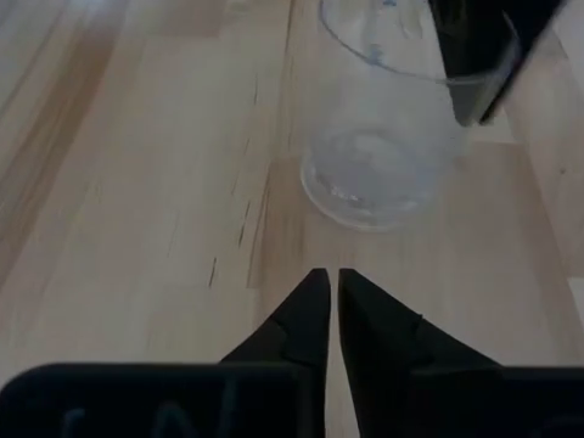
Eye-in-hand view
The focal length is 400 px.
The depth offset of point (x=376, y=52) relative to point (x=381, y=365) is nineteen centimetres.
In this image, the depth of point (x=284, y=181) is roughly twenty centimetres.
From the lens, point (x=377, y=365) is about seven centimetres away.
Between point (x=284, y=181) and point (x=381, y=365), the distance is fourteen centimetres.
The camera is separated from point (x=438, y=167) by twenty-one centimetres.
